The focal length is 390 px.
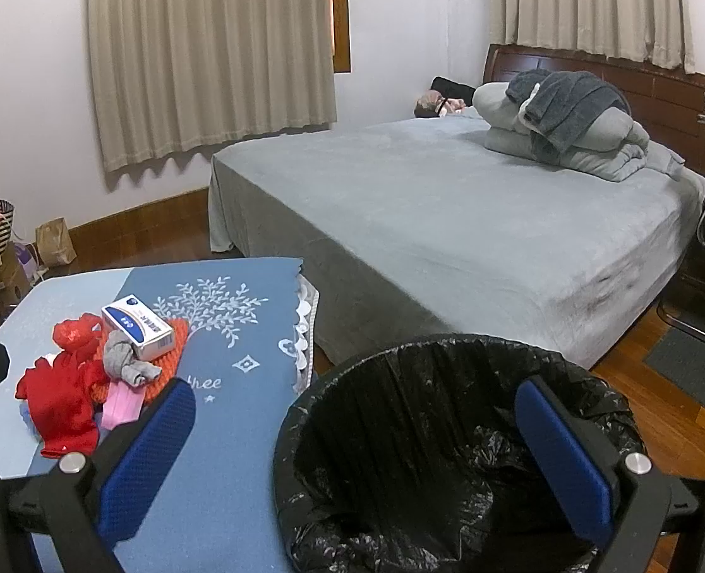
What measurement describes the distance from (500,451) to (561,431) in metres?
0.415

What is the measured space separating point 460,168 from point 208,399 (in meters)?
1.208

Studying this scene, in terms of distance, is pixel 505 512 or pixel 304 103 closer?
pixel 505 512

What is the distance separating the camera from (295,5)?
194.3cm

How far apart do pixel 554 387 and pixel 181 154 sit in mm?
2323

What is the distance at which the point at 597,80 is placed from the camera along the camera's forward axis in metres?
1.169

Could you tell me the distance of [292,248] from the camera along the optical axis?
1.150m

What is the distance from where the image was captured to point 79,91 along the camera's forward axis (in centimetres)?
156.1

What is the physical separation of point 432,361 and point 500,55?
9.067 feet

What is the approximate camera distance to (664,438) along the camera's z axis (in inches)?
29.74

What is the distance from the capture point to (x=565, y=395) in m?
0.371

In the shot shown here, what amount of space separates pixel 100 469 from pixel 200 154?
2.425 meters

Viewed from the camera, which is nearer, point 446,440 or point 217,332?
point 446,440

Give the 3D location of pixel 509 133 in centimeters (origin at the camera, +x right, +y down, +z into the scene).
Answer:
(69.4, -67.3, 151.9)

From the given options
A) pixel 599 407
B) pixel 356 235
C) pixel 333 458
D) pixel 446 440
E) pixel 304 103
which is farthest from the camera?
pixel 304 103

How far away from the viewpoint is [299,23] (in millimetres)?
2021

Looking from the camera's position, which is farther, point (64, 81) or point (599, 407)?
point (64, 81)

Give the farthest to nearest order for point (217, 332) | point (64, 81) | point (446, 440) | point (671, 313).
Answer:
point (64, 81) → point (671, 313) → point (217, 332) → point (446, 440)

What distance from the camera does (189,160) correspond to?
2146 mm

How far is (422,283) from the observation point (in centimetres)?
70.3

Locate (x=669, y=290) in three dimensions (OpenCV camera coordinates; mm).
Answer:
(1421, 31, 1309)

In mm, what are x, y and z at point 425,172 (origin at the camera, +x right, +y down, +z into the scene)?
(251, -393, 1279)

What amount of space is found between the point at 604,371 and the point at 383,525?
96.8cm
